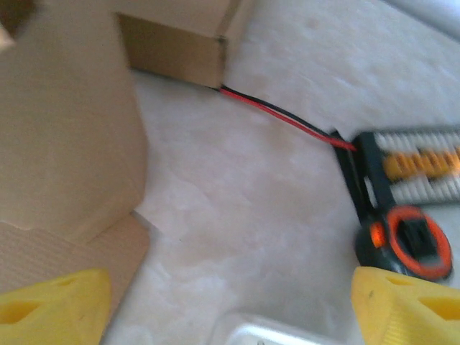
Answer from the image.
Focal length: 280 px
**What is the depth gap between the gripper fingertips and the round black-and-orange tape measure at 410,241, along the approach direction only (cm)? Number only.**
7.4

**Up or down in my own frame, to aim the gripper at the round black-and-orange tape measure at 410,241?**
down

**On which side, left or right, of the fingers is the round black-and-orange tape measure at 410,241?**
right

